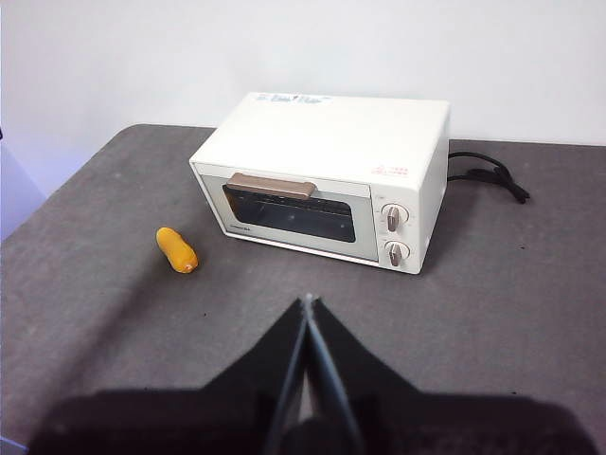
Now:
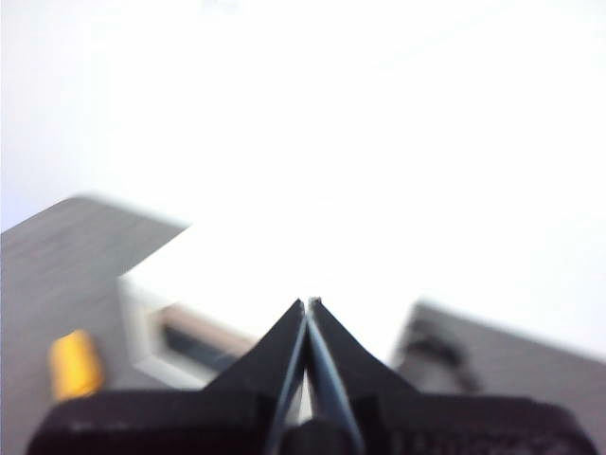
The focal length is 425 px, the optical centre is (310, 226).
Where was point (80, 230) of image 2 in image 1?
[141, 152]
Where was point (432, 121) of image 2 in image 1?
out of view
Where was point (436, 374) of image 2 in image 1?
[481, 199]
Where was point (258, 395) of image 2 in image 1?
on the gripper
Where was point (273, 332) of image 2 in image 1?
on the gripper
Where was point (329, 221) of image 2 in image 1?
[358, 85]
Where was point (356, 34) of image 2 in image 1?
out of view
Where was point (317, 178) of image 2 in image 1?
[337, 43]
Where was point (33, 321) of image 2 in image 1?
[128, 228]
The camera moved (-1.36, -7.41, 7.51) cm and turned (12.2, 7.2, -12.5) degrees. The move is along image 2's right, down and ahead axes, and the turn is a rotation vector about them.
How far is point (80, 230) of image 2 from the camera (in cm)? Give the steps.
In image 1: (141, 152)
Lens distortion: small
With the camera's turn undone = (141, 152) rotated by (-12.2, -7.2, 12.5) degrees = (92, 199)
Parallax in y = 199 - 230 = -31 px
Pixels from centre = 199 - 226 = -27 px
Depth = (focal length * move down - pixels from centre * move ahead) / parallax = (425 * (-7.41) - (-27) * 7.51) / (-31) = (-3149.25 - (-202.77)) / (-31) = -2946.48 / (-31) = 95.0 cm
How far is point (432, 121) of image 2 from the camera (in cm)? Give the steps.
In image 1: out of view, so can't triangulate
Estimated depth ≈ 68.7 cm
